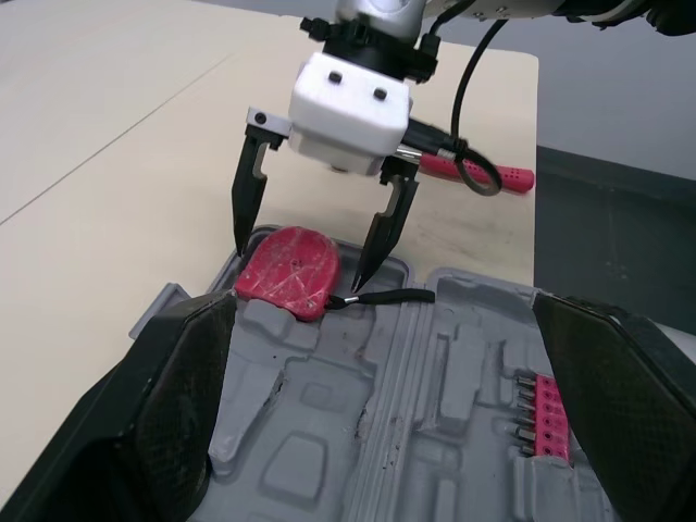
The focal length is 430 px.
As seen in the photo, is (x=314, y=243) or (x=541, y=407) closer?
(x=541, y=407)

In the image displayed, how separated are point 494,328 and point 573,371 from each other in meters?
0.19

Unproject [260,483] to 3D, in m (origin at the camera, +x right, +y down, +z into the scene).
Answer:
(-0.041, 0.102, 0.197)

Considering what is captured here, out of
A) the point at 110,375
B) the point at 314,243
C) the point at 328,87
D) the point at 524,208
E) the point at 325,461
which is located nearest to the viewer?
the point at 110,375

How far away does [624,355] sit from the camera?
0.225ft

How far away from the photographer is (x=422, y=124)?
0.664 feet

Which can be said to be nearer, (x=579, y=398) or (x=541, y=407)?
(x=579, y=398)

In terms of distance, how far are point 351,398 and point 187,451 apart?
16.6 cm

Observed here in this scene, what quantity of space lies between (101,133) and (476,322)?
38.4 cm

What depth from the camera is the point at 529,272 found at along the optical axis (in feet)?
1.02

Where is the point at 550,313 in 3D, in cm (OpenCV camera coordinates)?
(4.5, 1.1, 9.5)

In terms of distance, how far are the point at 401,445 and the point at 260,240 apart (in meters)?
0.17

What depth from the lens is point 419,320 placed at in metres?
0.26

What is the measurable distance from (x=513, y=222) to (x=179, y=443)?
335 mm

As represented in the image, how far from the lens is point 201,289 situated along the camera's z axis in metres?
0.28

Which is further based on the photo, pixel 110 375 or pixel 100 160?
pixel 100 160

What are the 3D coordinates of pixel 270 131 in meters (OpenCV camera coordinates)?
(-0.040, -0.067, 0.218)

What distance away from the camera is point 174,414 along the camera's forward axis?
0.07 meters

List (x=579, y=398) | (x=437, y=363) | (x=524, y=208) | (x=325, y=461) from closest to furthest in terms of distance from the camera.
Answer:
1. (x=579, y=398)
2. (x=325, y=461)
3. (x=437, y=363)
4. (x=524, y=208)

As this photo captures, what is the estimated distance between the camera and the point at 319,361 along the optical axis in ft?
0.79

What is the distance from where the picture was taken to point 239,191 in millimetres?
249

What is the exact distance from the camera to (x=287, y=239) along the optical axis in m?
0.29
